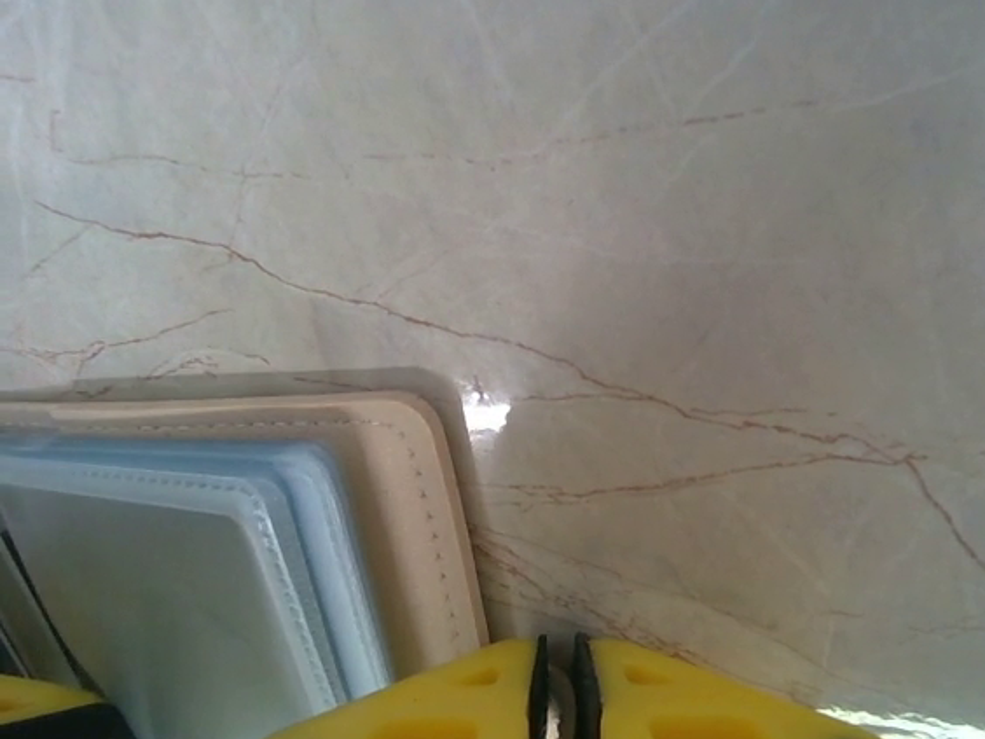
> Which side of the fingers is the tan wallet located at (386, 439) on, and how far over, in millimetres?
21 millimetres to the left.
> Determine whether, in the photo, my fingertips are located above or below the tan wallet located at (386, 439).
Below.
